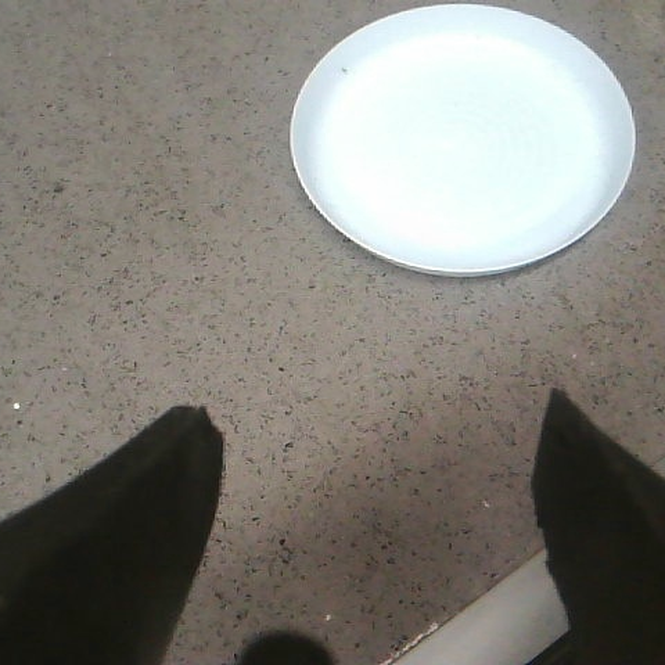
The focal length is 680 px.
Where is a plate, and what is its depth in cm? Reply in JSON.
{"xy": [464, 135], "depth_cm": 38.3}
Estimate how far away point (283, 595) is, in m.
0.28
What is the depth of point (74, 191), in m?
0.38
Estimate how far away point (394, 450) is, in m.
0.31
